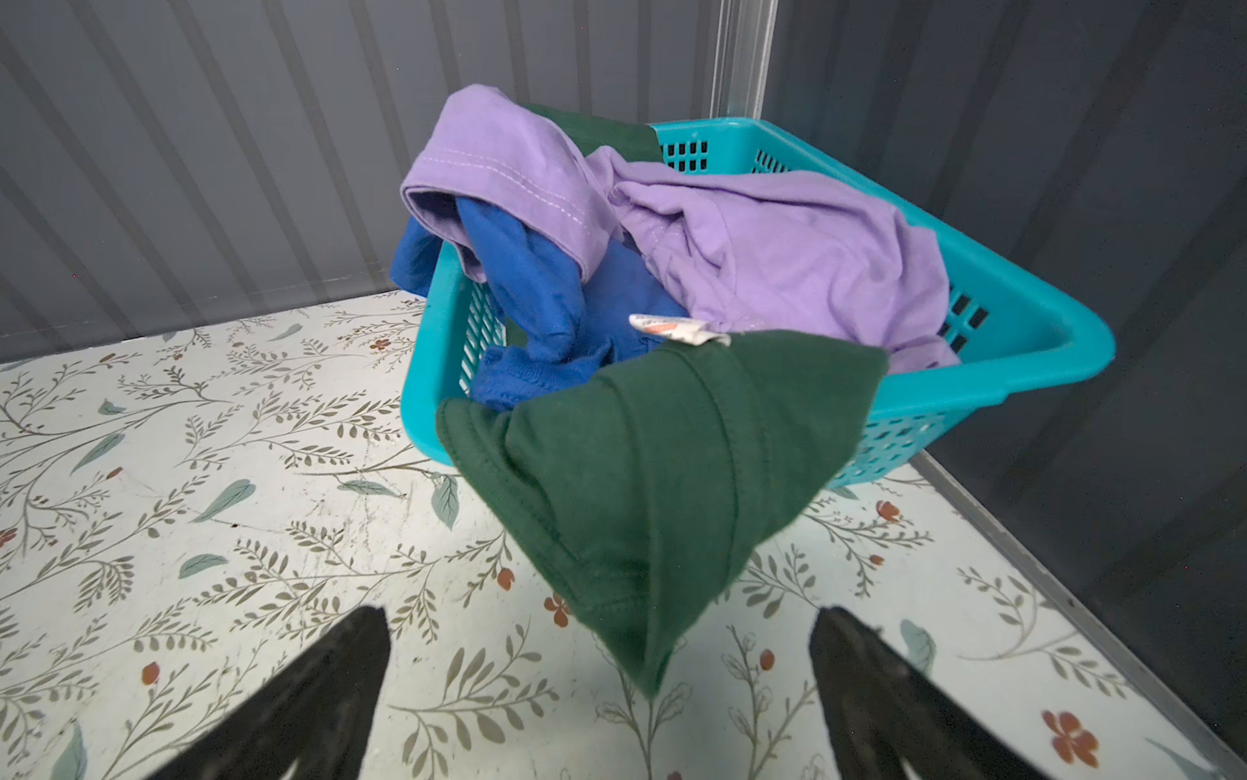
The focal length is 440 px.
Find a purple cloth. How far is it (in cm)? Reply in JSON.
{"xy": [768, 250], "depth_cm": 23.8}
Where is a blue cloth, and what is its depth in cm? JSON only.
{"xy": [573, 320], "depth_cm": 14.6}
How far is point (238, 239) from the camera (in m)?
0.391
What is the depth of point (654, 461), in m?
0.104
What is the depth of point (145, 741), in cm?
17.3
